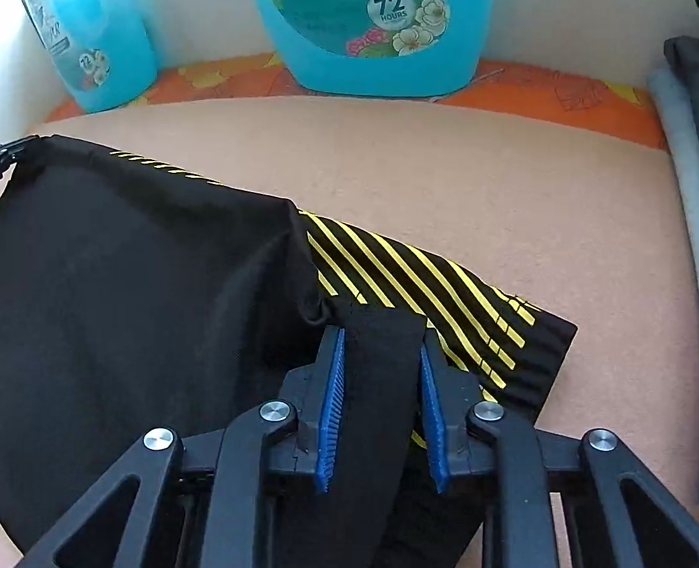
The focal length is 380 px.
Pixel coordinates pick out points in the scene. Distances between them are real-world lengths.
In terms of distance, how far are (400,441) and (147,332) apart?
0.11 meters

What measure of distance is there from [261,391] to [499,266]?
0.321ft

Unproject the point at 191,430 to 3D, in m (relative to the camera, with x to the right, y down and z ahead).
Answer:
(-0.054, 0.051, 0.116)

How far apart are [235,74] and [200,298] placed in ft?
0.79

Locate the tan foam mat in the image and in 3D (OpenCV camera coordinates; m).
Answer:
(589, 235), at (0.100, -0.018, 0.136)

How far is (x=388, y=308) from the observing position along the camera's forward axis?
12.1cm

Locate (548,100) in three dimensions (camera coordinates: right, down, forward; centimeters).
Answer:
(12.2, -11.1, 19.1)

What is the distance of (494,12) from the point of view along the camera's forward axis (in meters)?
0.19

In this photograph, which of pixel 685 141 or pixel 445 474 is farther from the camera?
pixel 685 141

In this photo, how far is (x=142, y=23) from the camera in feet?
0.95

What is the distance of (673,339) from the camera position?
10.4 centimetres

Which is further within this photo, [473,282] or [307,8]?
[307,8]

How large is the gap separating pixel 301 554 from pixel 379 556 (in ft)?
0.07

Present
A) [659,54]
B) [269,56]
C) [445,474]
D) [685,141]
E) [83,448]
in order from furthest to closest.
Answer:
[269,56]
[659,54]
[685,141]
[83,448]
[445,474]

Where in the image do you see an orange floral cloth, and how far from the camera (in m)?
(558, 89), 0.197 m

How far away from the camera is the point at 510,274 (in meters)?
0.14

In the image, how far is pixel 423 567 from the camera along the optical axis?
0.08 meters

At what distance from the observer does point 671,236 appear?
0.13 metres

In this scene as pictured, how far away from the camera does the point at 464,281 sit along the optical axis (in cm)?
12.5

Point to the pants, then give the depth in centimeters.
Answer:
[124,297], 15.5 centimeters
